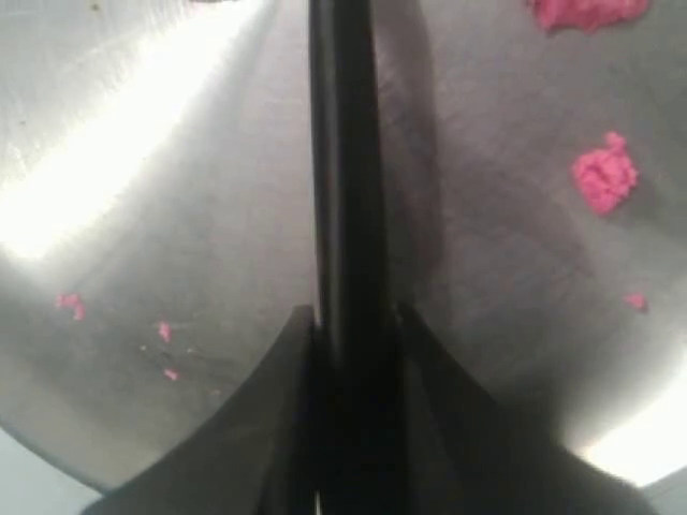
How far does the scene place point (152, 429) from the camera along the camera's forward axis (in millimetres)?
135

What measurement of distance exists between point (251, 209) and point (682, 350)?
0.322 ft

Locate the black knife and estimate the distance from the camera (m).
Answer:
(341,182), 0.107 m

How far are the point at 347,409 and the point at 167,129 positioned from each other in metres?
0.077

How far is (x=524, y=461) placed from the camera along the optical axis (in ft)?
0.202

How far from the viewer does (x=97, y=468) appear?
0.433 ft

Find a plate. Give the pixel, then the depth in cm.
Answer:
(162, 215), 13.1 cm

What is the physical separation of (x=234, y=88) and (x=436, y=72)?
46 millimetres

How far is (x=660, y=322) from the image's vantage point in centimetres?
11.2

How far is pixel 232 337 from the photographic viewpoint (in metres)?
0.132

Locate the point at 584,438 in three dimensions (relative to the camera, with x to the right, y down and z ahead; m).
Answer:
(0.053, 0.044, 0.116)

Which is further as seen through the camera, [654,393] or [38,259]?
[38,259]

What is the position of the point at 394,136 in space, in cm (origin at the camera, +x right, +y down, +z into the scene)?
(1.2, -2.2, 11.7)

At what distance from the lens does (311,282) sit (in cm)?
12.6

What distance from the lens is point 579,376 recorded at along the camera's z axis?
11.7 centimetres

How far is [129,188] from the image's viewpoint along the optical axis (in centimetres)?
13.1

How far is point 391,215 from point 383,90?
2.8 cm

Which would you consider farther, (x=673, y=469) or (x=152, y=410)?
(x=152, y=410)
